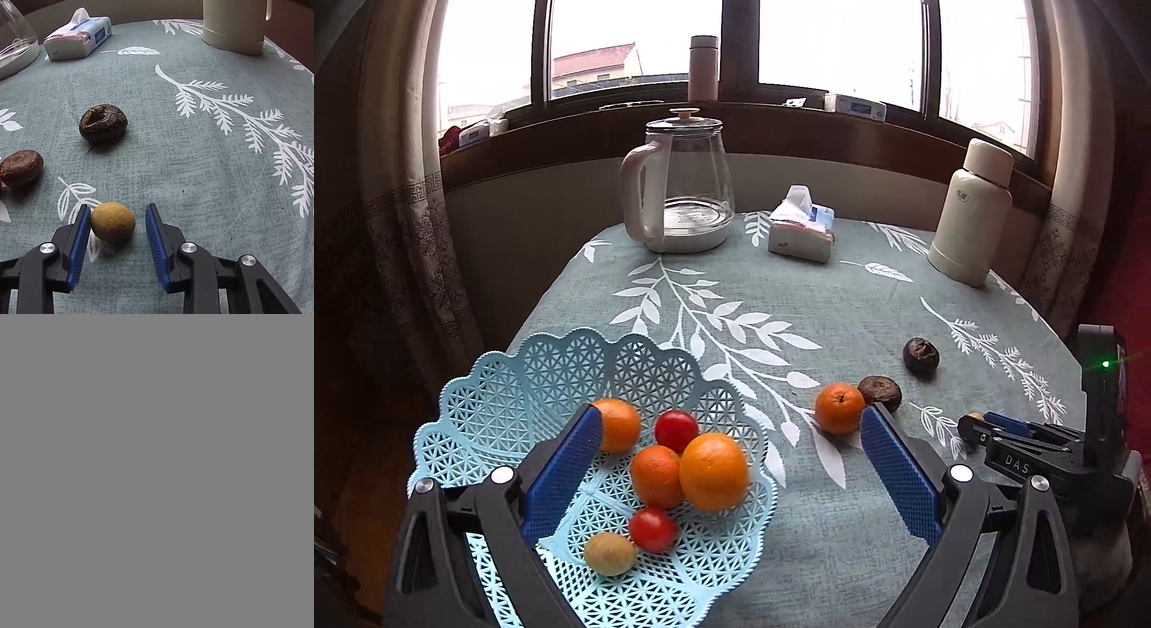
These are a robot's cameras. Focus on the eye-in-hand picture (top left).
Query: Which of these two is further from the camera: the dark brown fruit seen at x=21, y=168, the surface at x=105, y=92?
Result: The surface at x=105, y=92
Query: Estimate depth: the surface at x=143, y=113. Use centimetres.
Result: 20.0 cm
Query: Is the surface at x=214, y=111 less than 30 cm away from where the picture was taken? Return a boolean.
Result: True
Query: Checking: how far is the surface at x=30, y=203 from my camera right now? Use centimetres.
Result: 13.9 cm
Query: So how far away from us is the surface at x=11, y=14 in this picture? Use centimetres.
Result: 26.1 cm
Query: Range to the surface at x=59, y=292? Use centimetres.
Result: 9.7 cm
